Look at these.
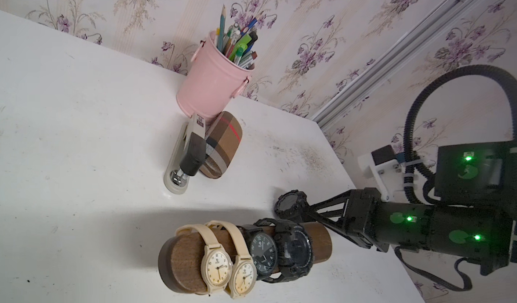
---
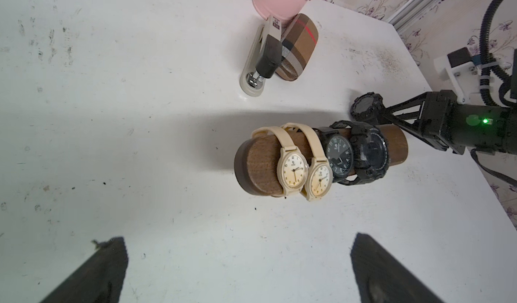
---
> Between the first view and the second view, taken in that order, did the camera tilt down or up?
down
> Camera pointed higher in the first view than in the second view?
yes
